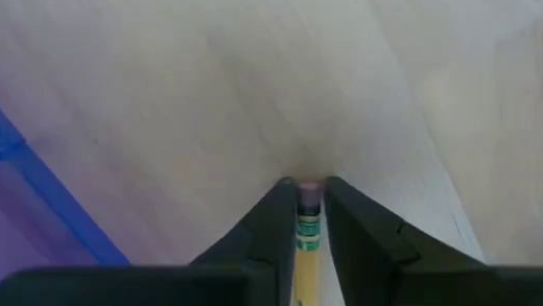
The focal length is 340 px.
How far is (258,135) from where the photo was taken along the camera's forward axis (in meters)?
0.084

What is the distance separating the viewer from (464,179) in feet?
0.298

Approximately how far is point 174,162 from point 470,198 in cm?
8.0

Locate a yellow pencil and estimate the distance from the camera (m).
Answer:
[307,236], 0.092 m

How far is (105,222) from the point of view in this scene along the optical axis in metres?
0.090

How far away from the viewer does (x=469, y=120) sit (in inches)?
3.37

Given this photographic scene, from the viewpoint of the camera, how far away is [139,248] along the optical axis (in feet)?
0.302

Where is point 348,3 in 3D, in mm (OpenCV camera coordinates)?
(17, -34, 75)

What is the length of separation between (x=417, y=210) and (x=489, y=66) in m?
0.041

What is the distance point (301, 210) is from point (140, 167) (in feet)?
0.140

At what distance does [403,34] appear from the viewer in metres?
0.078

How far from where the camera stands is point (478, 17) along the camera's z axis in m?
0.077

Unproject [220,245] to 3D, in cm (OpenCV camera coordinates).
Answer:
(-1.0, 1.7, 6.4)

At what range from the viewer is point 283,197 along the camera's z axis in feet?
0.282

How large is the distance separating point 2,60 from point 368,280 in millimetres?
94
